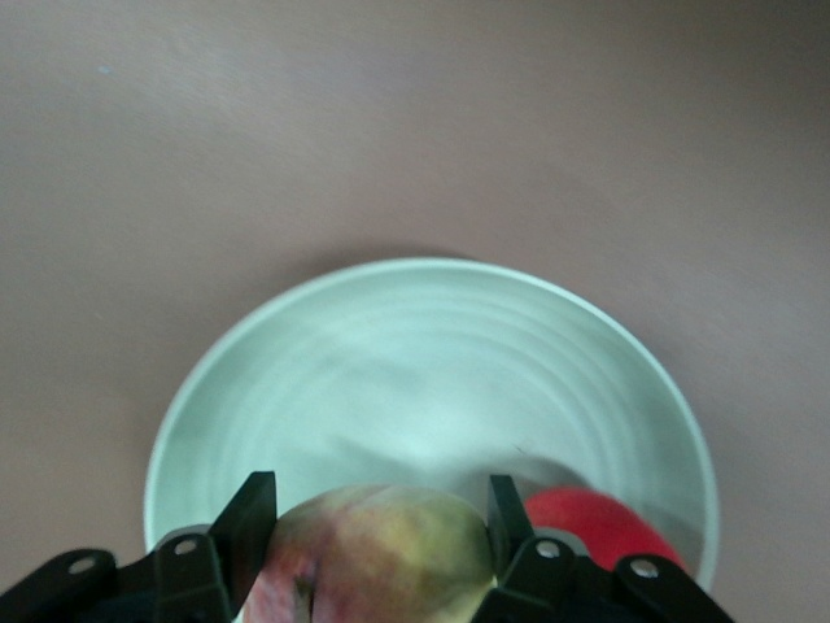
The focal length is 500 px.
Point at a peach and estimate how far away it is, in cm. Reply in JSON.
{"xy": [378, 552], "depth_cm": 13.2}
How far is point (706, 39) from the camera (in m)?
0.194
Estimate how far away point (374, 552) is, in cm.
13.2
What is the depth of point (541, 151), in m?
0.201
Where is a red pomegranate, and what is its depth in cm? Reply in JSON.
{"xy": [590, 526], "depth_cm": 18.9}
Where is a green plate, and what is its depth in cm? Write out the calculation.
Pixel: (428, 365)
Edge pixels: (176, 396), (701, 432)
Size in the image = √((701 − 176)² + (432 − 396)²) = 526 px
True size ≈ 20.6 cm
Distance from the camera = focal length × true size ÷ size in the image = 500 × 20.6 ÷ 526 = 19.6 cm
